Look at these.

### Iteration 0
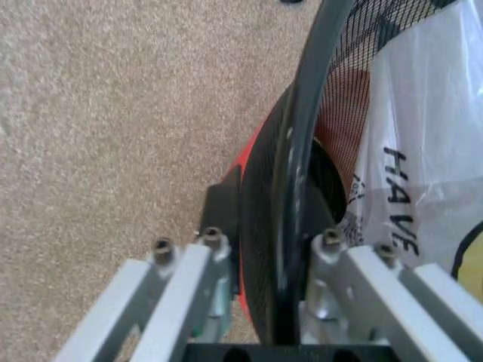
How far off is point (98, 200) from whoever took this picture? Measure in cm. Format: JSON {"value_cm": 28.2}
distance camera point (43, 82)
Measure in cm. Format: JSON {"value_cm": 27.0}
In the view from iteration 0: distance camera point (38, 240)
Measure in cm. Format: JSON {"value_cm": 26.8}

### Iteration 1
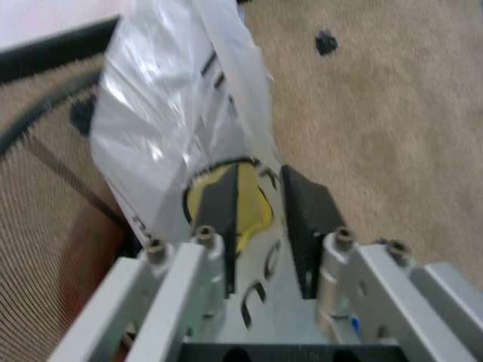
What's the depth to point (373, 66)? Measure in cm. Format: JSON {"value_cm": 58.2}
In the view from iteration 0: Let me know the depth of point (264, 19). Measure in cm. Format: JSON {"value_cm": 35.1}
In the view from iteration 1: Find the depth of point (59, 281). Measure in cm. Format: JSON {"value_cm": 37.1}
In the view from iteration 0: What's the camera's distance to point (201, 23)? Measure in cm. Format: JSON {"value_cm": 32.4}
